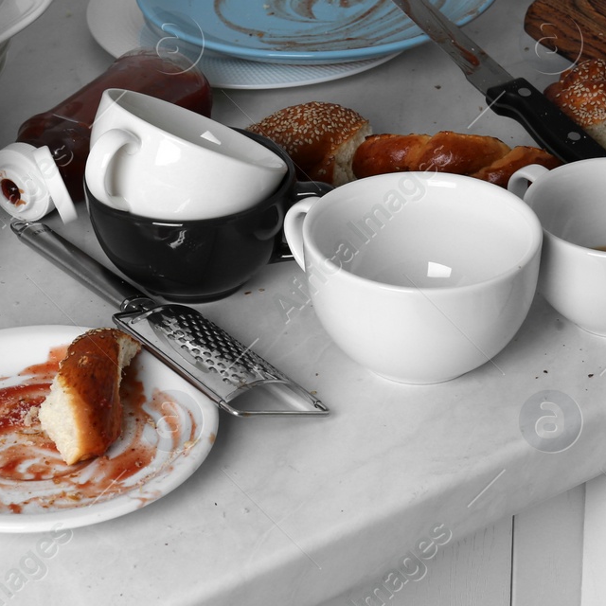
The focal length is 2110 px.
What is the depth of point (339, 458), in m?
1.074
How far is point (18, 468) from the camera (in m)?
1.061
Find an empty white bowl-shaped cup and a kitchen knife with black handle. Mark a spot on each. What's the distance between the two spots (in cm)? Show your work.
Empty white bowl-shaped cup: pixel (417, 270), depth ≈ 115.8 cm
Kitchen knife with black handle: pixel (485, 68), depth ≈ 129.6 cm
Gap across the image ≈ 12.9 cm
Depth gap = 129.6 - 115.8 = 13.8 cm
Straight-line distance = √(gap across the image² + depth gap²) = √(12.9² + 13.8²) = 18.9 cm
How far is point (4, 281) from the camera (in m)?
1.192
